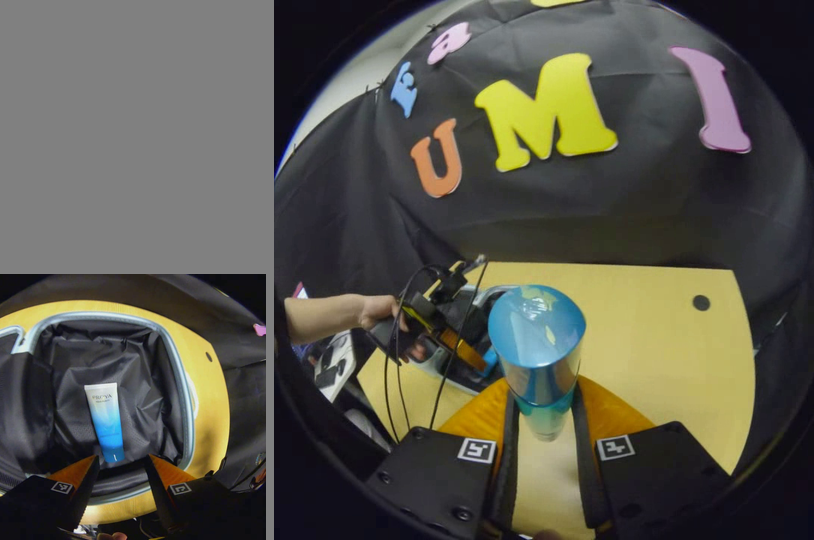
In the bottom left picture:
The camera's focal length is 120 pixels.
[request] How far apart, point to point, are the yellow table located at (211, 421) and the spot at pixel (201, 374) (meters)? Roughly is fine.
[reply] about 0.20 meters
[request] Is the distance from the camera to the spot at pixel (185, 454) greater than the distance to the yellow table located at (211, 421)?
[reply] no
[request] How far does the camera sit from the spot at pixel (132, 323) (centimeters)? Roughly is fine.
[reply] about 16 centimeters
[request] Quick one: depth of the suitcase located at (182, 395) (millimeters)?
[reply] about 185 millimeters
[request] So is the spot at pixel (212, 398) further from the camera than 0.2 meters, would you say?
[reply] yes
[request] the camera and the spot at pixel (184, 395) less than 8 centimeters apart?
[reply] no
